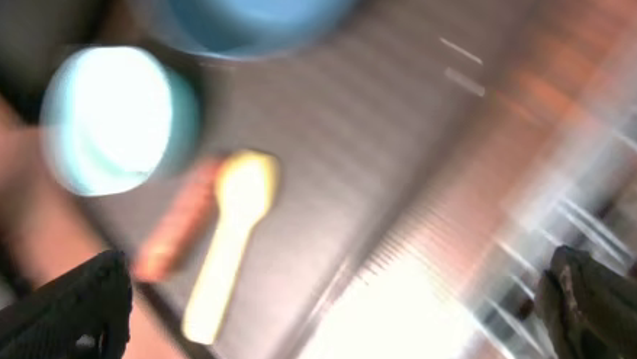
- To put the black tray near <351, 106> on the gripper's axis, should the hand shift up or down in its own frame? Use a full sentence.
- For pointing at the black tray near <351, 106>, the required vertical shift in gripper coordinates is down.
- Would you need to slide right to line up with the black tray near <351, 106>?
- yes
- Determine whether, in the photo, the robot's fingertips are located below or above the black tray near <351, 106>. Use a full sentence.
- The robot's fingertips appear below the black tray near <351, 106> in the photo.
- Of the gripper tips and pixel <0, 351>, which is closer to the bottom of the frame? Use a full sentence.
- Pixel <0, 351> is closer to the bottom edge than the gripper tips.
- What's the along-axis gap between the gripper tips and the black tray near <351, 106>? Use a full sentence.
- The black tray near <351, 106> lies ahead of the gripper tips, along the gripper axis, by 0.243 meters.
